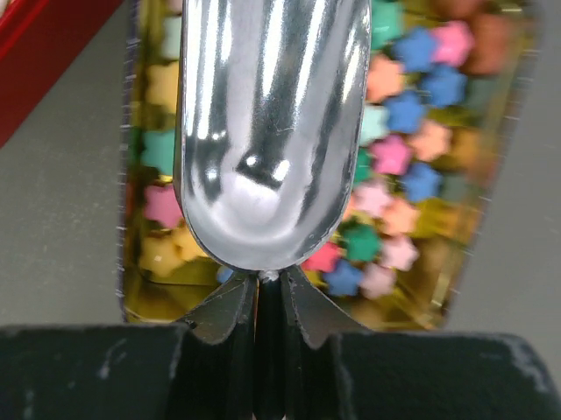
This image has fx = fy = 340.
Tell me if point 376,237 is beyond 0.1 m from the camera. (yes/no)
Yes
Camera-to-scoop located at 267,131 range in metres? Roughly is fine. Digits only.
0.10
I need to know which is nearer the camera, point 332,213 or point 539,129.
point 332,213
